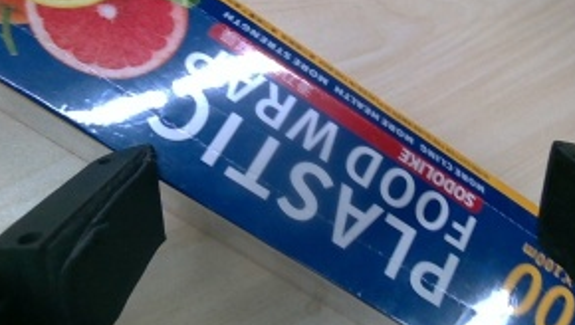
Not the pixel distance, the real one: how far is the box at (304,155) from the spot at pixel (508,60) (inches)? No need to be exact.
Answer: It's about 6 in.
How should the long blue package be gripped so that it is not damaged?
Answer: Gently, without crushing it.
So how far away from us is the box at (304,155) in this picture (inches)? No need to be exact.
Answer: I'd estimate 4 in.
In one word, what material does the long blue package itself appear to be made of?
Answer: Cardboard
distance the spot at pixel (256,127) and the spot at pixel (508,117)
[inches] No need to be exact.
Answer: Close to 6 in.
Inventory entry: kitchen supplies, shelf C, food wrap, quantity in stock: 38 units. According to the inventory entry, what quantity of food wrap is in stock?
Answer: The inventory entry lists 38 units of food wrap in stock.
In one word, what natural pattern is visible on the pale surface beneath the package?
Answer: Woodgrain
